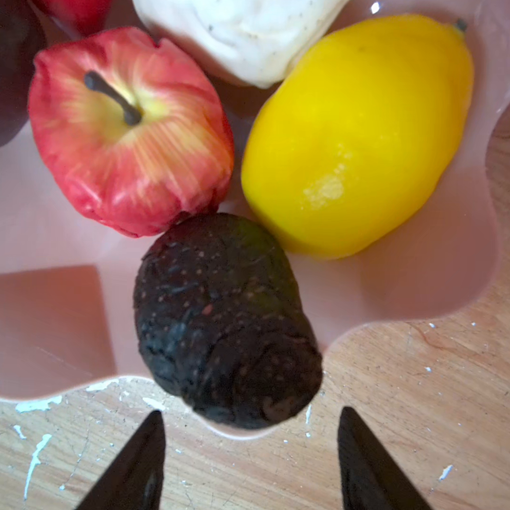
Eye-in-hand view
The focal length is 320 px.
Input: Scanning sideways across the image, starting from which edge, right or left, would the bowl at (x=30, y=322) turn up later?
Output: right
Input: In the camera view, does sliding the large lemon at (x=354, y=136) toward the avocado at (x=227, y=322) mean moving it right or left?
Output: left
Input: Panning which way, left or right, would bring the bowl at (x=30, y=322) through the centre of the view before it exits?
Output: left
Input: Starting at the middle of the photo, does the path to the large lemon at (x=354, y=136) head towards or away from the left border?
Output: away from
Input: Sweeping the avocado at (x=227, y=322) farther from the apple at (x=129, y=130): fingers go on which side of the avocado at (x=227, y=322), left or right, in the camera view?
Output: left
